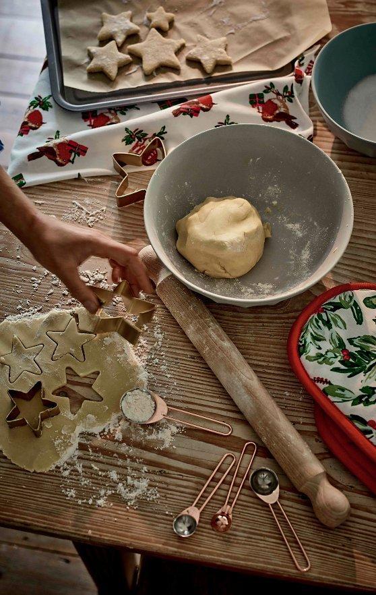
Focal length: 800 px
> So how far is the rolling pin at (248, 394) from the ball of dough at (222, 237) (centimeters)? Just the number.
19.4
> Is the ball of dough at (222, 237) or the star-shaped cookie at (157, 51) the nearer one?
ball of dough
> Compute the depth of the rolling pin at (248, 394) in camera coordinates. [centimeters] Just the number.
94.0
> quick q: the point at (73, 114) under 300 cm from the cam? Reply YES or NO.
YES
